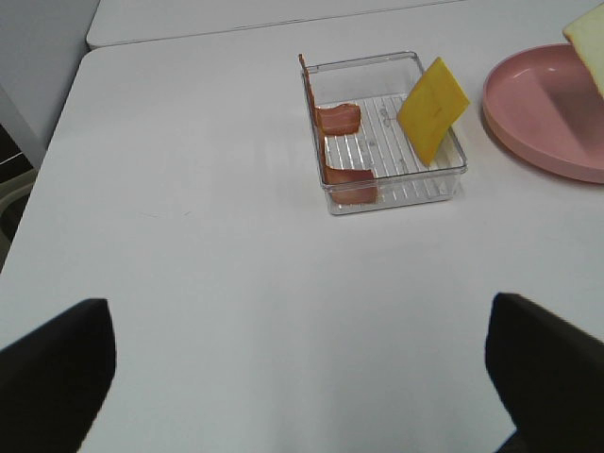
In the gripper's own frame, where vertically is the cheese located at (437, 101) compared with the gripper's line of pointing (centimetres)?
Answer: Up: 0.4 centimetres.
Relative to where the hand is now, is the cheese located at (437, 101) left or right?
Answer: Right.
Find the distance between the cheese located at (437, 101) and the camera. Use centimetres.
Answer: Approx. 46.7 centimetres.
